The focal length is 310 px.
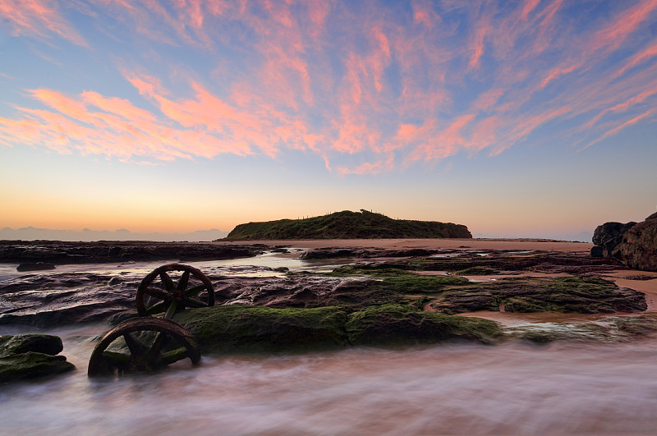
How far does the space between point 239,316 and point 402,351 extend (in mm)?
2710

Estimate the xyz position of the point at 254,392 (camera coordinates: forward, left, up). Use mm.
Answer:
(3812, 906, -2132)

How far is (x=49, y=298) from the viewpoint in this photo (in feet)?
26.2

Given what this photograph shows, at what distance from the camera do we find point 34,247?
26141 mm

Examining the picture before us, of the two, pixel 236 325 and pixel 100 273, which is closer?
pixel 236 325

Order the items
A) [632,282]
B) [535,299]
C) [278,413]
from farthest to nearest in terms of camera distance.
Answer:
[632,282] > [535,299] > [278,413]

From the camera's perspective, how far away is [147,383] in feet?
13.2

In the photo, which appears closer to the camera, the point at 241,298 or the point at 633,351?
the point at 633,351

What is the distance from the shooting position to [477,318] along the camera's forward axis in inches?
222

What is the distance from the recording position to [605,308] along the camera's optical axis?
6.14 meters

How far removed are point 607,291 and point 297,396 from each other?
24.9 feet

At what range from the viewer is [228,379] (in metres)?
4.12

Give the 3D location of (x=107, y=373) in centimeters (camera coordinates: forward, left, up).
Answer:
(420, 296, -208)

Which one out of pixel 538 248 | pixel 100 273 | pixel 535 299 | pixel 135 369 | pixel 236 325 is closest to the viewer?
pixel 135 369

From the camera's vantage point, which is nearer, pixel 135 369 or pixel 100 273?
pixel 135 369

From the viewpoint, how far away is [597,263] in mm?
13133

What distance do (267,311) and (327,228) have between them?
73144 mm

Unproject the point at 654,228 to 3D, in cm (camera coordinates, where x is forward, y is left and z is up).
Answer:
(1028, -1070, -35)

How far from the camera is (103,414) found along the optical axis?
3.45 metres

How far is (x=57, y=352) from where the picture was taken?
4.82m

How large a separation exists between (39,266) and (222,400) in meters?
20.5

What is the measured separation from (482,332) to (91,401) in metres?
5.51

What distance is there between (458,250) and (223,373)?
25.0 meters
